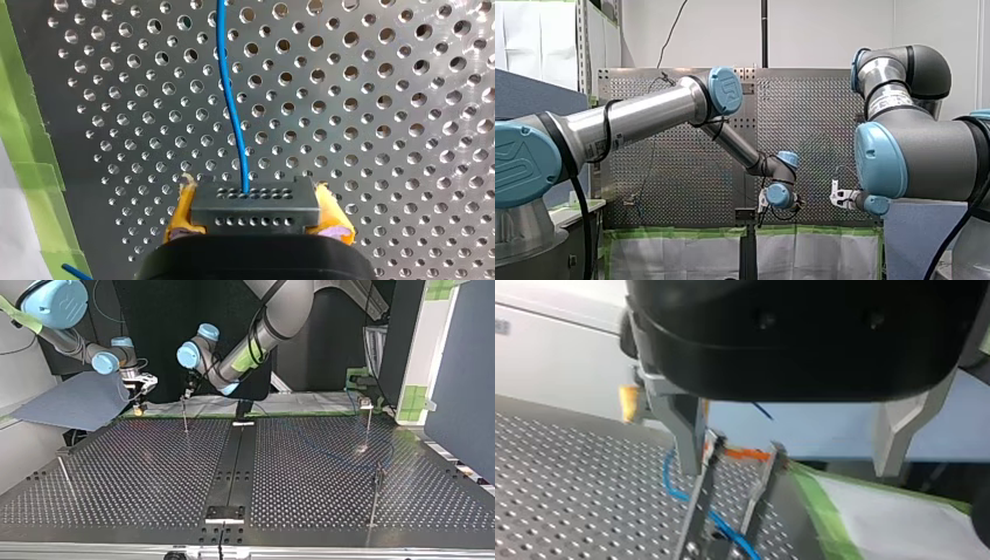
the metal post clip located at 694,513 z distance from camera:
20 centimetres
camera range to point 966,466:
103 centimetres
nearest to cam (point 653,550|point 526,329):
point 653,550
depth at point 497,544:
35 centimetres
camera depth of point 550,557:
35 centimetres
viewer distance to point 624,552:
38 centimetres
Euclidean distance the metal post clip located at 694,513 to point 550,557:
21 centimetres
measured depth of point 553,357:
106 centimetres
